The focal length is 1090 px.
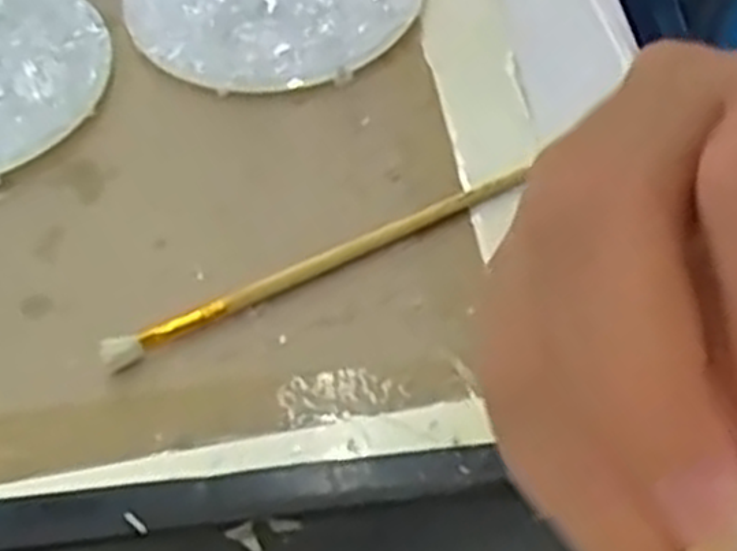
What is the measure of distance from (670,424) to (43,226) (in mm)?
317

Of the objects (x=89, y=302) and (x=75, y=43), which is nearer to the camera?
(x=89, y=302)

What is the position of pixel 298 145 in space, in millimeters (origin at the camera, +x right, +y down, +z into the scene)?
(-28, -52, 432)

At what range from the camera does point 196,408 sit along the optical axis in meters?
0.365

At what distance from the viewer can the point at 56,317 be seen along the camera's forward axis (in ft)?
1.267

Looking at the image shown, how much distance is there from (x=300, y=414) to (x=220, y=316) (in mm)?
47

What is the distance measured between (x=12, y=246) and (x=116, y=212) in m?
0.040

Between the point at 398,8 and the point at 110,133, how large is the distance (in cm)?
13.2

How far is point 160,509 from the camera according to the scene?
0.241 metres

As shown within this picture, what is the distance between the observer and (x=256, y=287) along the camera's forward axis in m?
0.380

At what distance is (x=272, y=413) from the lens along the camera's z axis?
0.362 m

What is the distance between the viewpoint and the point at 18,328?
1.260 ft

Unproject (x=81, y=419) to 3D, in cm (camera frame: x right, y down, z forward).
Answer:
(-9.5, 4.8, 36.4)

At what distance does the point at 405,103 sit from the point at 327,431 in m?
0.151

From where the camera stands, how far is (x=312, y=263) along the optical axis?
385 mm

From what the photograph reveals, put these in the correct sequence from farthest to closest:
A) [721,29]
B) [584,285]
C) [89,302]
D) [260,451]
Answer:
[721,29], [89,302], [260,451], [584,285]

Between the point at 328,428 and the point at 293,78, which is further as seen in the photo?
the point at 293,78

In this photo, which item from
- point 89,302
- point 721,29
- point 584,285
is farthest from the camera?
point 721,29

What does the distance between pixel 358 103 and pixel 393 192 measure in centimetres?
5.0

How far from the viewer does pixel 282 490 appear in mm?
244

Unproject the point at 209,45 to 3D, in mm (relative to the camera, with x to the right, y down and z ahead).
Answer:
(-65, -95, 446)

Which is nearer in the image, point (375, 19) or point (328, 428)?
point (328, 428)

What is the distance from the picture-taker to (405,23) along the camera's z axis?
17.98 inches
